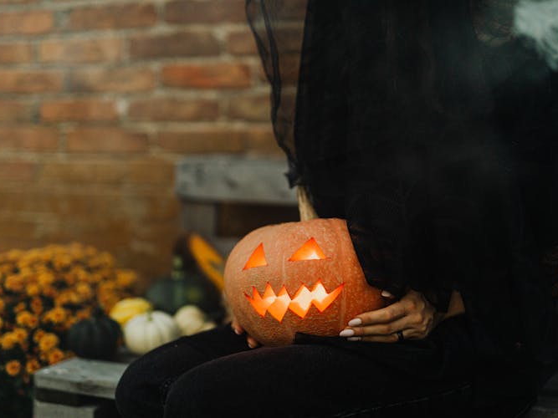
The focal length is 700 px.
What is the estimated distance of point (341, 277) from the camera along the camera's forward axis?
1.18 meters

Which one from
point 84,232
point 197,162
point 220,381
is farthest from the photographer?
point 84,232

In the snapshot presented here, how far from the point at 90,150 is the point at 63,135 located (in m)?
0.12

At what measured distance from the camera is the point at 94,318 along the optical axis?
5.56ft

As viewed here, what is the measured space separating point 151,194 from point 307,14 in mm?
1055

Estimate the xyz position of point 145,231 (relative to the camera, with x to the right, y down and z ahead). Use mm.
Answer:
(-449, 74, 2348)

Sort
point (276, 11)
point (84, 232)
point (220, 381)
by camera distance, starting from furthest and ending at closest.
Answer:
point (84, 232) > point (276, 11) > point (220, 381)

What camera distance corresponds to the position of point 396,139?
3.90 feet

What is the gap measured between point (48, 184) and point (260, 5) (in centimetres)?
124

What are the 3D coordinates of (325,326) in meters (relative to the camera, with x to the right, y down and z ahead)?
(0.08, 0.20, 1.20)

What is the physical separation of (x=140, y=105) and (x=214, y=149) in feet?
0.98

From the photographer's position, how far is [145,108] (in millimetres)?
2294

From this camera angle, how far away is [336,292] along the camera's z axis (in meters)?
1.18

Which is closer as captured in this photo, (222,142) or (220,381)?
(220,381)

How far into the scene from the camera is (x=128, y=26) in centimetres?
229

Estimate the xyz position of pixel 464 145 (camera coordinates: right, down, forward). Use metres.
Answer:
(0.30, -0.10, 1.14)

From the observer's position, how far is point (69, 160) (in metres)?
2.39

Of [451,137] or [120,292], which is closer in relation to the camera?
[451,137]

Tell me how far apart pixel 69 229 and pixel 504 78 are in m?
1.68

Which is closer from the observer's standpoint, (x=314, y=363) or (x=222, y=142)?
(x=314, y=363)

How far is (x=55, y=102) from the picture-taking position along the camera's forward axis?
239cm

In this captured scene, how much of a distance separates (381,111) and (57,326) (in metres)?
1.09

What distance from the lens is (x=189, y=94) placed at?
2.25 meters
